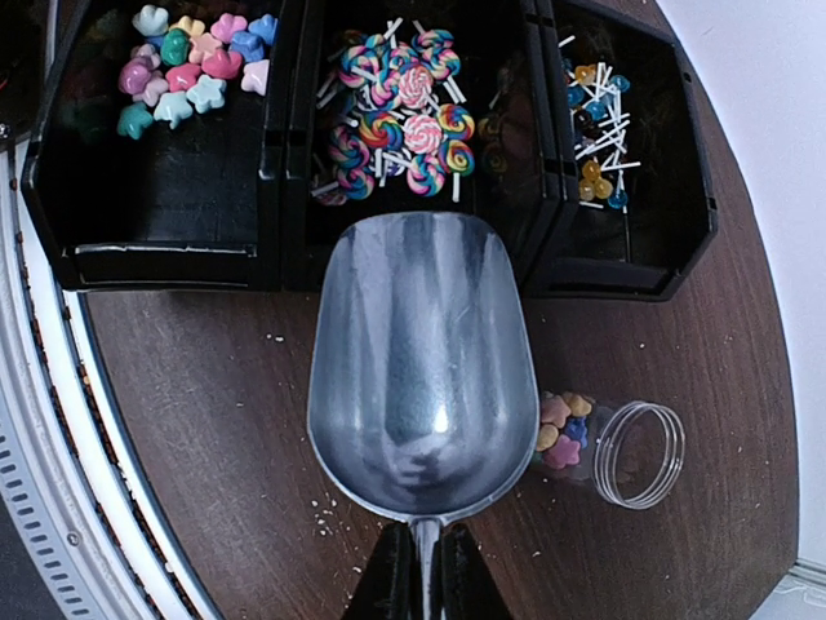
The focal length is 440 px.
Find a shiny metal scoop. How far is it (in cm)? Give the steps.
Position in the image: (422, 419)
Edge pixels: (309, 415), (537, 415)
Size in the image = 537 - 309 = 228 px
Physical size ~ 5.6 cm
Depth = focal length * physical size / size in the image = 440 * 5.6 / 228 = 10.8 cm
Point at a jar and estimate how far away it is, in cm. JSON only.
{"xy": [603, 459], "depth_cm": 22.2}
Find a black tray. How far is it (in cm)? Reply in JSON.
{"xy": [171, 209], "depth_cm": 21.7}
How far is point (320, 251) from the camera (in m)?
0.197
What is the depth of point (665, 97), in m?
0.247
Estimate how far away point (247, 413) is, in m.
0.269
